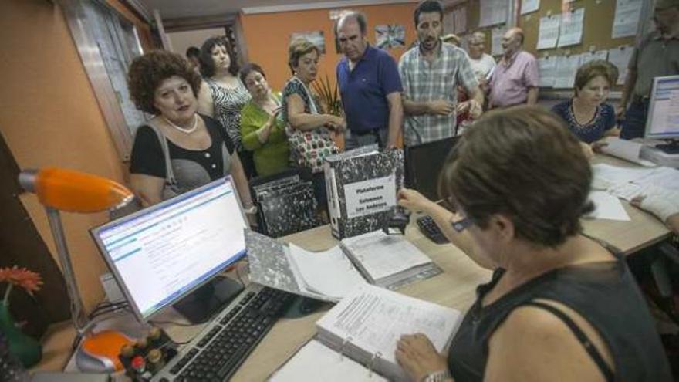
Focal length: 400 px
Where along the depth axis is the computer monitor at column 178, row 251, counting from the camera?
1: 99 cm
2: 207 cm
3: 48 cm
1: 99 cm
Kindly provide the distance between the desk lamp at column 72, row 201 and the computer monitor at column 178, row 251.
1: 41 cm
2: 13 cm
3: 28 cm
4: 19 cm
3: 28 cm
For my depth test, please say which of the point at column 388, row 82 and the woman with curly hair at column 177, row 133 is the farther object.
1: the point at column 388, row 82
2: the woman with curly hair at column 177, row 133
1: the point at column 388, row 82
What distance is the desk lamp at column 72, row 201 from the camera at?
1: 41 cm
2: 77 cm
2: 77 cm
